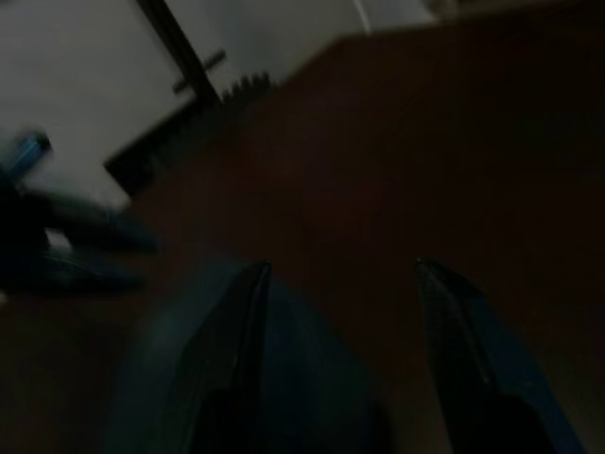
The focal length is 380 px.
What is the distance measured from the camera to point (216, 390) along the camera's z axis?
6.6 cm

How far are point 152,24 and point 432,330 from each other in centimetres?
118.6

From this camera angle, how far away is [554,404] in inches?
2.48

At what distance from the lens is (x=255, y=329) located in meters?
0.08

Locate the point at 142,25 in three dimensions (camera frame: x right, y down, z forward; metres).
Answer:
(-0.438, -0.535, 1.040)

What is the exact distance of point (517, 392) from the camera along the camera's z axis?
0.07 m

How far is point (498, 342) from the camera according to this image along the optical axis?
0.239ft

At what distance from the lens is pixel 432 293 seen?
0.315ft

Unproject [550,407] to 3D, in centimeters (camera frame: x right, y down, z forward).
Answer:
(4.0, 3.0, 6.2)

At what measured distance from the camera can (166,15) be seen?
1.03 m

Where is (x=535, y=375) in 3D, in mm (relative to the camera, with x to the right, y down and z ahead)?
(41, 27, 68)

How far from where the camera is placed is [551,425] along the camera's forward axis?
2.38 inches

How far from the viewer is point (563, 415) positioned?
62 mm
